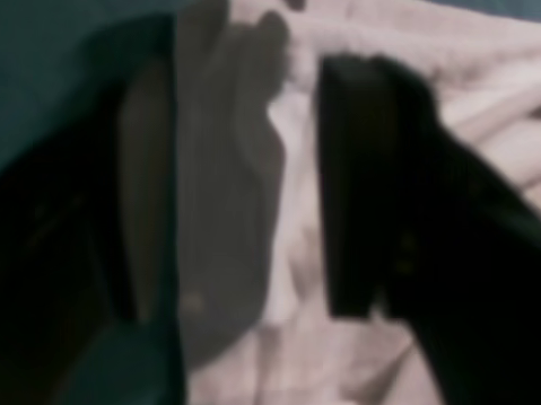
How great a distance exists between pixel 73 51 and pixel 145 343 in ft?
0.280

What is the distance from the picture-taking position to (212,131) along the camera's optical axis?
160mm

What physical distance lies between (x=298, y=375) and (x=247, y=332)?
0.039 meters

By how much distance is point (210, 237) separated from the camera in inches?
7.08

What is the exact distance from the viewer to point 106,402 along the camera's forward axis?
0.174 meters

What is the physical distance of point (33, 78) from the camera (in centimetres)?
14.7

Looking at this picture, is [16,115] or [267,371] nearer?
[16,115]

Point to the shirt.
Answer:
(488, 103)

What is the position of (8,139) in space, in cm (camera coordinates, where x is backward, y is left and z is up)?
(-14.5, 6.2, 1.5)

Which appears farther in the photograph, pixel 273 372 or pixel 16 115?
pixel 273 372

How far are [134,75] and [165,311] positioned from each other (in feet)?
0.232

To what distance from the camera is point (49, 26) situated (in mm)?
148

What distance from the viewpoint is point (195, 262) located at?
0.184 m

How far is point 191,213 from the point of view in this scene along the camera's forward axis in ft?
0.579

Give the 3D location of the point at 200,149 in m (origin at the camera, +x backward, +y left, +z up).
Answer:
(-0.164, 0.019, 0.014)

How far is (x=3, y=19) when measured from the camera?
0.458ft

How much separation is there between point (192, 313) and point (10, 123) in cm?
7.8
